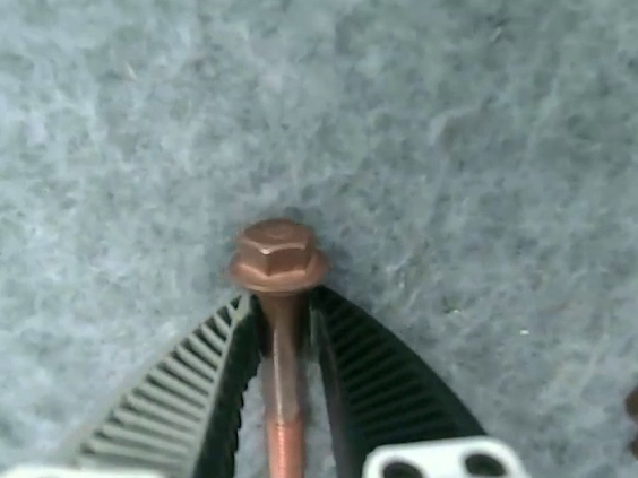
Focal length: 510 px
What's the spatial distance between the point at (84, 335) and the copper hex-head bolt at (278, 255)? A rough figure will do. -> Somewhere around 5 centimetres.
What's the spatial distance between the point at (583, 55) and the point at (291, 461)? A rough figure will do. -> Somewhere around 12 centimetres.
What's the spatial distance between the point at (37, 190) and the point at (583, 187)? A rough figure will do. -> Somewhere around 12 centimetres.
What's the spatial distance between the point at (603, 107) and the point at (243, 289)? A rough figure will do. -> Somewhere around 9 centimetres.
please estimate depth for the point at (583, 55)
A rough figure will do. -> I'd say 11 centimetres.
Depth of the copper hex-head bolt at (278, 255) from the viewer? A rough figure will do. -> Its depth is about 11 centimetres.
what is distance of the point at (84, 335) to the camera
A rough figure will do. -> About 12 centimetres.
